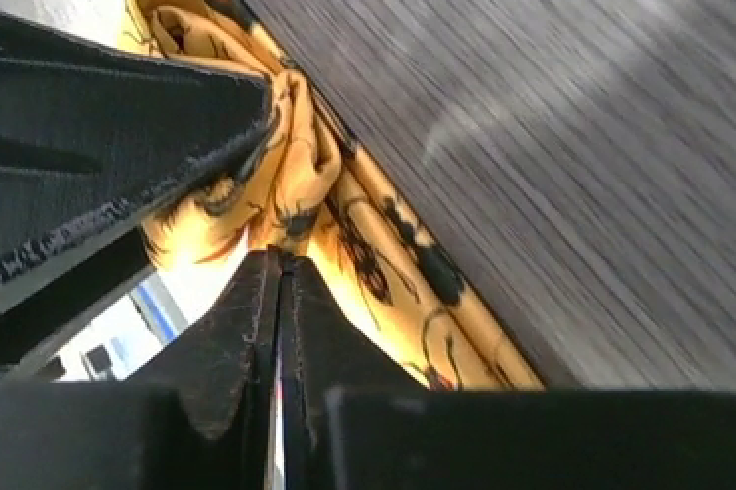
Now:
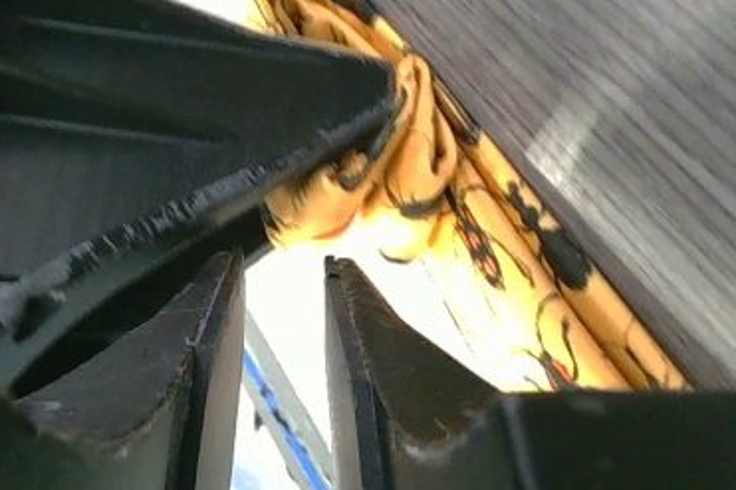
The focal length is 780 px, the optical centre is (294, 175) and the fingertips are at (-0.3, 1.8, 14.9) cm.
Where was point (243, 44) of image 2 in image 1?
[109, 66]
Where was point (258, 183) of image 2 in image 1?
[122, 216]
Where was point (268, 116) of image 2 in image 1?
[134, 143]
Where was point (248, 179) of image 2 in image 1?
[111, 213]
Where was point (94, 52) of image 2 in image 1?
out of view
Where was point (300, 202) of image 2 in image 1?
[169, 229]
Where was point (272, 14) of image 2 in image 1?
[147, 28]
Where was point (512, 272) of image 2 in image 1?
[398, 286]
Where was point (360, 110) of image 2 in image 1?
[232, 134]
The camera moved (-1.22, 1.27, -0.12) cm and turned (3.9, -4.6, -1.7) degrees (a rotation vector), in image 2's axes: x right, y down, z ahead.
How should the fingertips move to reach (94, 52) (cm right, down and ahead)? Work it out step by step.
Same point in image 1: out of view, so can't triangulate
Depth by eye ~ 14.2 cm
Right of the camera = (x - centre x) * depth / focal length = (94 - 294) * 14.2 / 780 = -3.6 cm
Down from the camera = (y - centre y) * depth / focal length = (52 - 175) * 14.2 / 780 = -2.2 cm
Offset = (right, down, depth) - fingertips = (-3.6, -2.2, 14.2) - (-0.3, 1.8, 14.9) = (-3.3, -4.0, -0.7) cm
Would closing now pinch that exact spot? no
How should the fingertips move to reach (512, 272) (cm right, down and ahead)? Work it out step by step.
Same point in image 1: (398, 286)
Lens distortion: small
Without the rotation = (398, 286) rotated by (-3.9, 4.6, 1.7) degrees = (460, 347)
Parallax in y = 347 - 272 = 75 px
Pixels from centre = 347 - 175 = 172 px
Depth = (focal length * move down - pixels from centre * move ahead) / parallax = (780 * 1.27 - 172 * (-0.12)) / 75 = (990.6 - (-20.64)) / 75 = 1011.24 / 75 = 13.5 cm
Right of the camera = (x - centre x) * depth / focal length = (512 - 294) * 13.5 / 780 = 3.8 cm
Down from the camera = (y - centre y) * depth / focal length = (272 - 175) * 13.5 / 780 = 1.7 cm
Offset = (right, down, depth) - fingertips = (3.8, 1.7, 13.5) - (-0.3, 1.8, 14.9) = (4.1, -0.1, -1.4) cm
Would closing now pinch that exact spot? maybe
